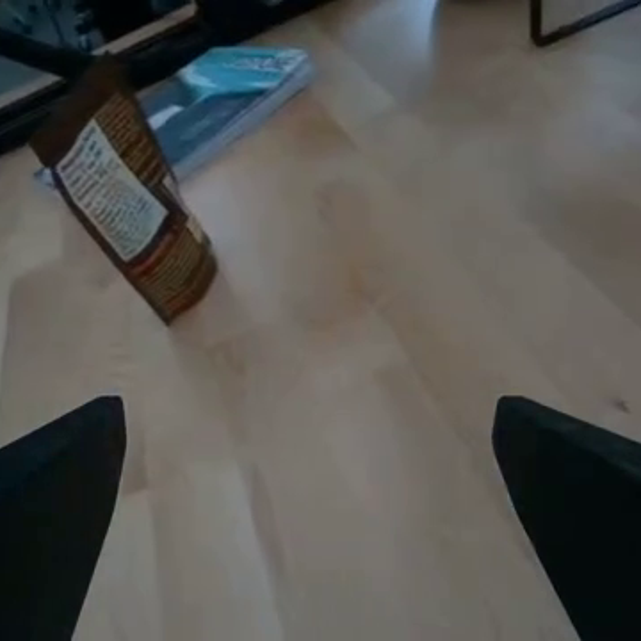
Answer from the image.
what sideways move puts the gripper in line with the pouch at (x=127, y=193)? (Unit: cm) left by 7.5
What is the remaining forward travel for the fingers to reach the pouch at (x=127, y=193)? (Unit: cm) 19.8
